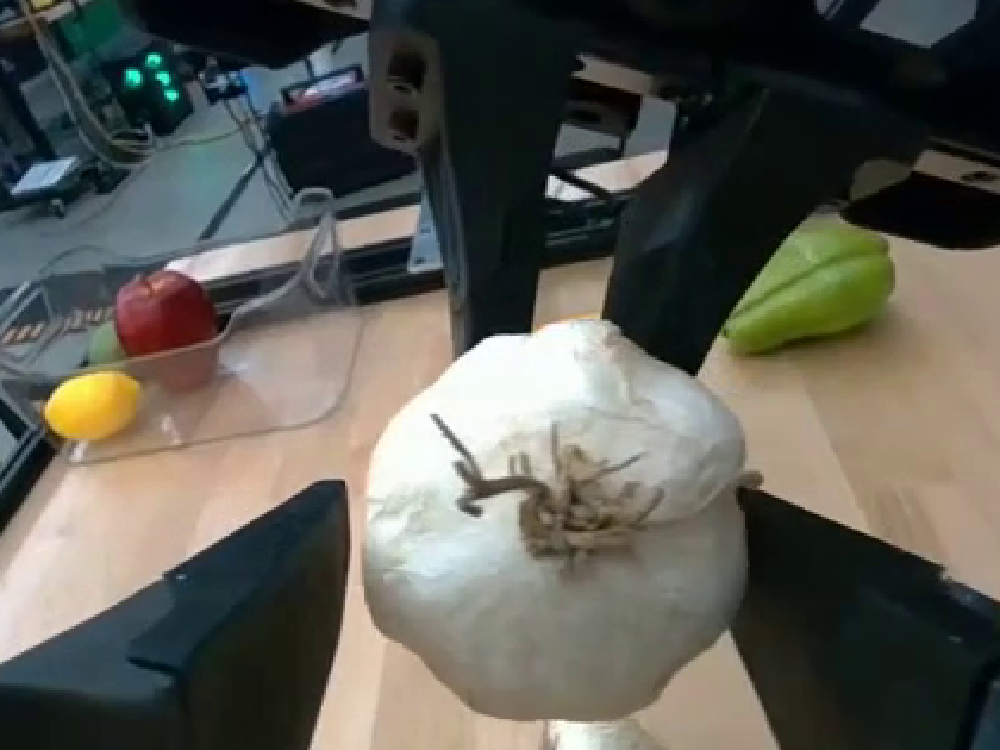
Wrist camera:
Does the lemon near (91, 405) surpass 4 cm in width? (yes/no)
Answer:
Yes
Width across the garlic near (558, 527), please.
Answer:
Around 4.2 cm
At what distance from the camera does the garlic near (558, 527) appear?
Answer:
Around 7.9 cm
From the camera, how far is the red apple?
Answer:
Around 57.3 cm
